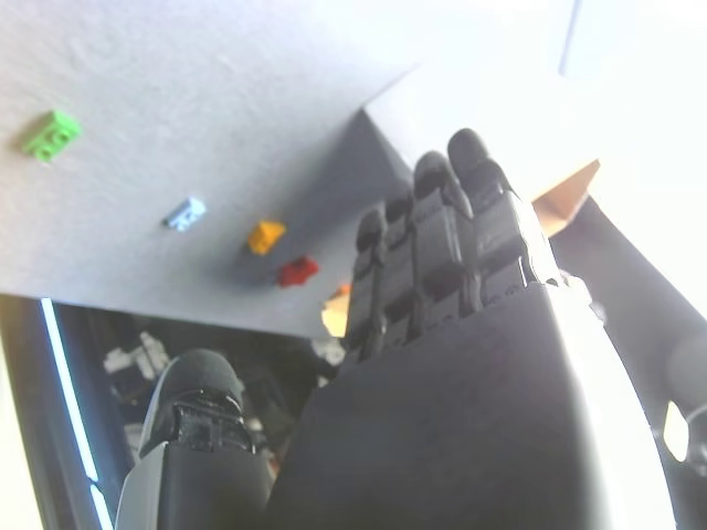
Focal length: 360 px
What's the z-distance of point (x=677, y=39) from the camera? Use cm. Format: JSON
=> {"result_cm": 34.4}
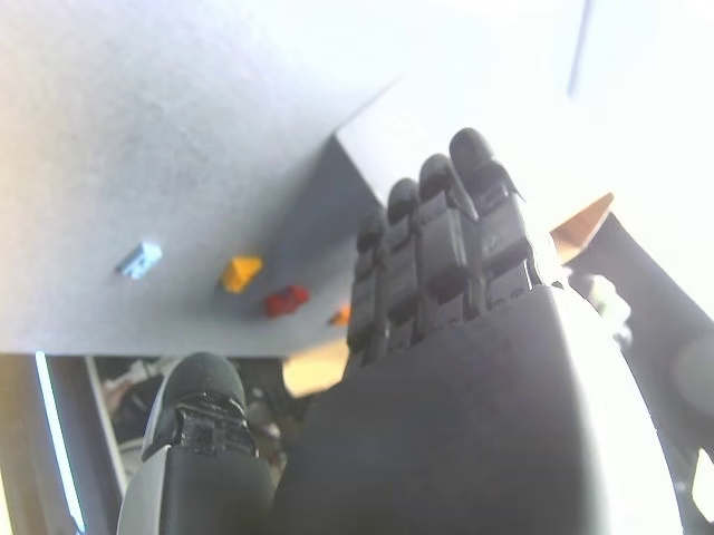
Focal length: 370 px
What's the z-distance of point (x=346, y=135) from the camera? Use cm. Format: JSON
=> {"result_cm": 29.8}
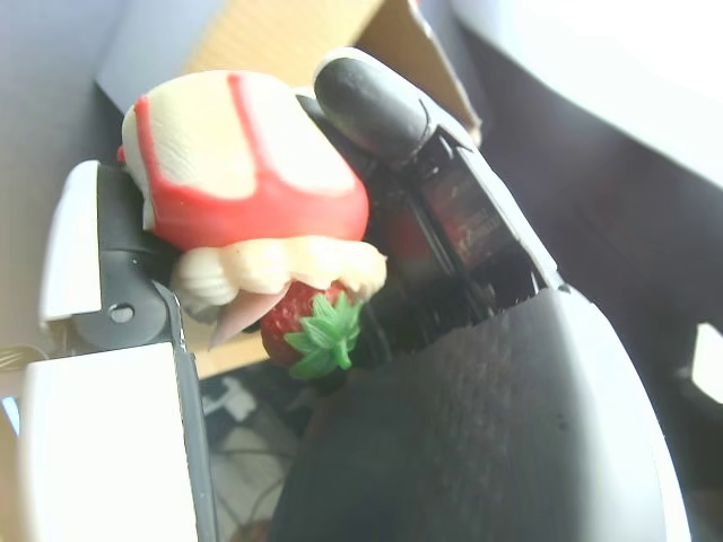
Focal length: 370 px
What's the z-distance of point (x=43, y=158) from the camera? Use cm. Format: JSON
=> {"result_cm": 25.4}
